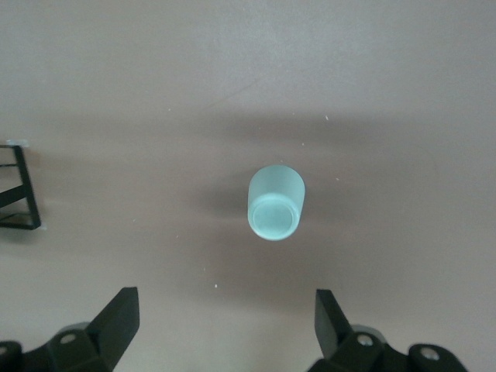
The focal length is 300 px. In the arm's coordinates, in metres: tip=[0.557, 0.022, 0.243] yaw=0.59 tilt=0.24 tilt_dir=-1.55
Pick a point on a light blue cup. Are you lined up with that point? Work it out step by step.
Light blue cup: pixel (276, 191)
Spot straight below the gripper: (259, 189)
Error right in the picture ≈ 0.019 m
Error up in the picture ≈ 0.001 m
Picture right, in the arm's axes = (cos(yaw), sin(yaw)) = (cos(0.59), sin(0.59)) = (0.831, 0.556)
Picture up, in the arm's axes = (-sin(yaw), cos(yaw)) = (-0.556, 0.831)
Move = error right × picture right + error up × picture up = 0.019 × (0.831, 0.556) + 0.001 × (-0.556, 0.831) = (0.015, 0.011) m
Target = tip + move = (0.557, 0.022) + (0.015, 0.011) = (0.572, 0.033) m
Distance to move = √(0.015² + 0.011²) = 0.019 m
Lined up (within 0.02 m)? 0.019 < 0.02, so yes
